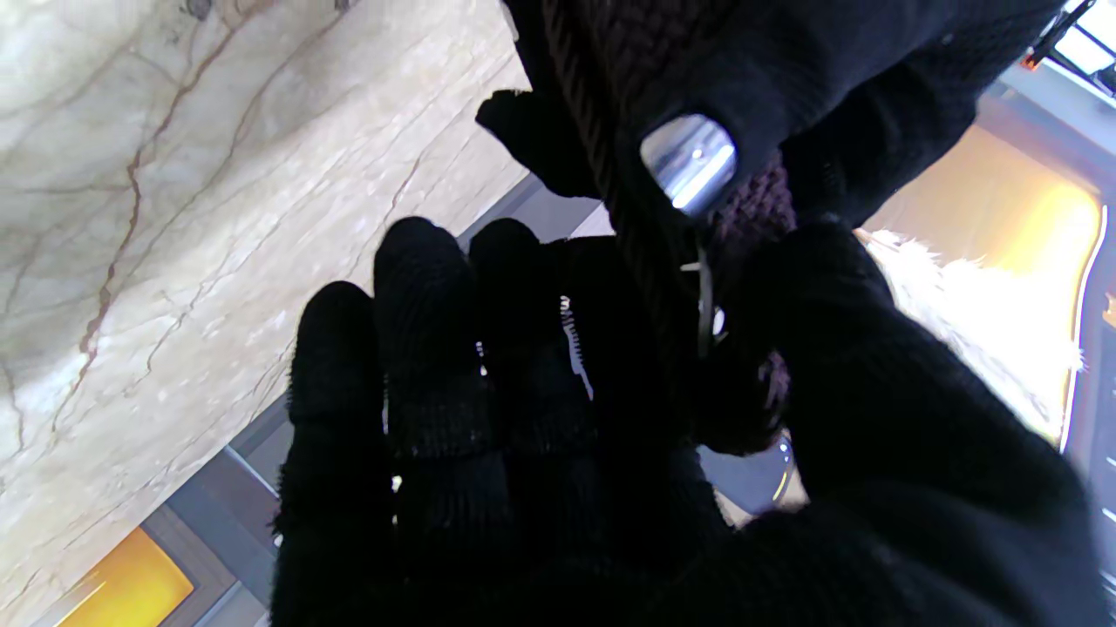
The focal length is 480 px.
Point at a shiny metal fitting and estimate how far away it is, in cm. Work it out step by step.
Pixel: (688, 160)
Edge pixels: (668, 122), (719, 198)
Size in pixels = √((719 - 668)² + (198 - 122)²) = 92 px
Actual size ≈ 1.5 cm
Distance = focal length × actual size / size in pixels = 480 × 1.5 / 92 = 7.8 cm
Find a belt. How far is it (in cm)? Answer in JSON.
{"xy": [751, 210], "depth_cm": 8.9}
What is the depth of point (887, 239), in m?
0.60
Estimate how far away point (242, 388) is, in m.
0.34
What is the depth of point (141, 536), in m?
0.35
